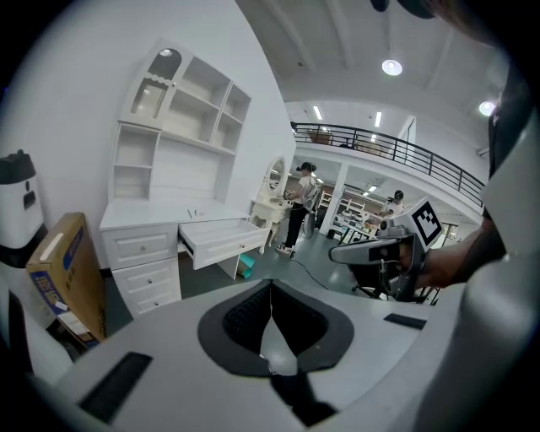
Tell me the distance from the viewpoint to pixel (371,119).
A) 0.70 m
B) 2.93 m
C) 0.34 m
D) 1.43 m
-> B
depth from camera for pixel (366,198)
A) 2.92 m
B) 4.80 m
-> B
What depth would a depth sensor at the camera report for pixel (212,120)?
A) 0.46 m
B) 1.75 m
C) 0.89 m
D) 0.23 m
-> C
how far apart pixel (327,186) and pixel (333,113)
A) 2.82 m
B) 5.36 m
C) 10.17 m
D) 19.31 m
-> A
the depth at pixel (270,196)?
A) 1.09 m
B) 2.28 m
C) 4.77 m
D) 0.52 m
-> B
Quick one: depth of pixel (333,241)?
A) 3.62 m
B) 2.14 m
C) 6.13 m
-> A
How far do you reckon pixel (371,119) is from pixel (270,196)?
A) 2.40 m
B) 4.52 m
-> B
Can you estimate how far pixel (333,241) is from pixel (212,120)?
A) 4.00 m
B) 0.48 m
C) 1.97 m
D) 0.97 m
-> A
